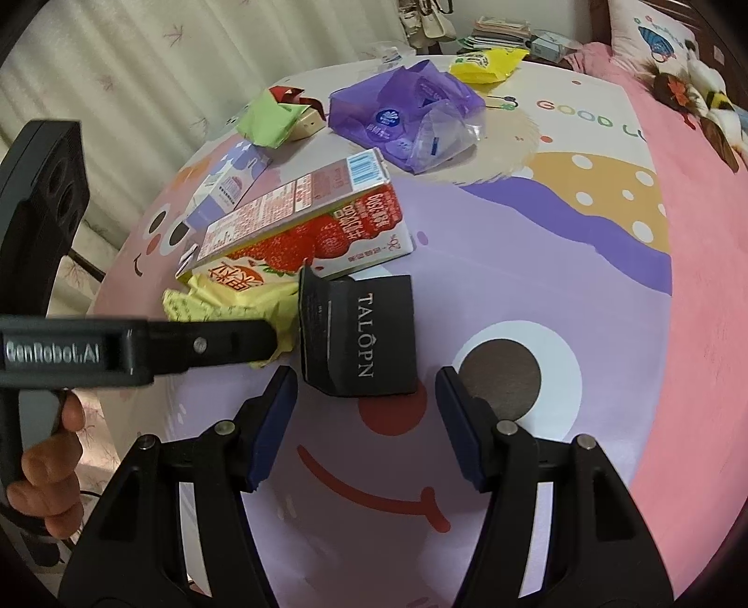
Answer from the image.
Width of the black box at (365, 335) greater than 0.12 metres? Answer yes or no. No.
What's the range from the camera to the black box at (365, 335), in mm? Roughly 138 millimetres from the viewpoint.
